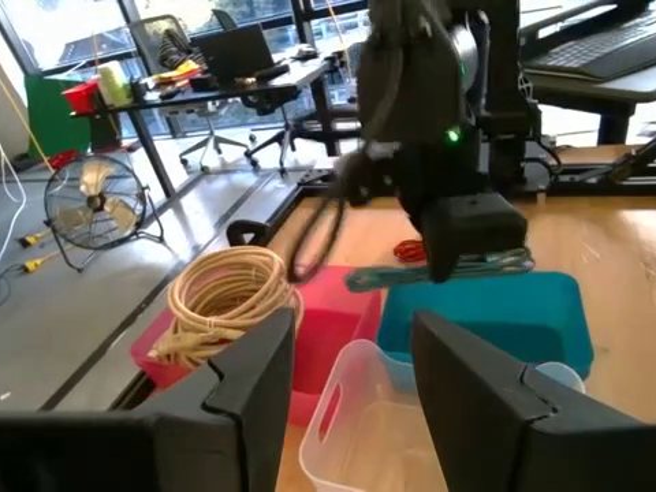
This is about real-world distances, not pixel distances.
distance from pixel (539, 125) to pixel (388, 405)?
479 millimeters
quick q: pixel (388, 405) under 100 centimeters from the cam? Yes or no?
yes
